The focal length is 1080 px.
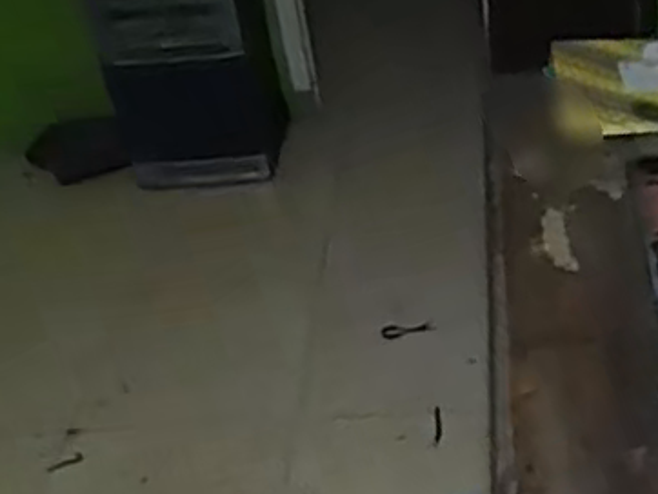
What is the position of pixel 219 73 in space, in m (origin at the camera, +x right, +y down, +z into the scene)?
(-0.224, -0.362, 2.374)

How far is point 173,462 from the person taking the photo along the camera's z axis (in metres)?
1.77

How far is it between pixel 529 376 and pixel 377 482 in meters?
0.93

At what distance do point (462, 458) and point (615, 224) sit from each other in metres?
0.79

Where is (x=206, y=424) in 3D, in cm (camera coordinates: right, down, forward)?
(-20.0, 29.5, 181.8)

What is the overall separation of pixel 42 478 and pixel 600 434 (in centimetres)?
129.3

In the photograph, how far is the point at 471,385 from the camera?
6.024 ft

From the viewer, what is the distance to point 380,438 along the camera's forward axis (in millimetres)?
1739

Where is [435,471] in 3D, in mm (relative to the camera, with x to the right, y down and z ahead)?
(161, 341, 1617)

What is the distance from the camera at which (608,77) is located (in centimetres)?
107.7

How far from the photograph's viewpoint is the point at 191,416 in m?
1.84

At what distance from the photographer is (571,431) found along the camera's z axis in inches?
29.04

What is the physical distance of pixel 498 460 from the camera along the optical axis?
0.73 metres

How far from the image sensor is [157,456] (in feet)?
5.89

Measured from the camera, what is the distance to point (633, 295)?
2.901ft
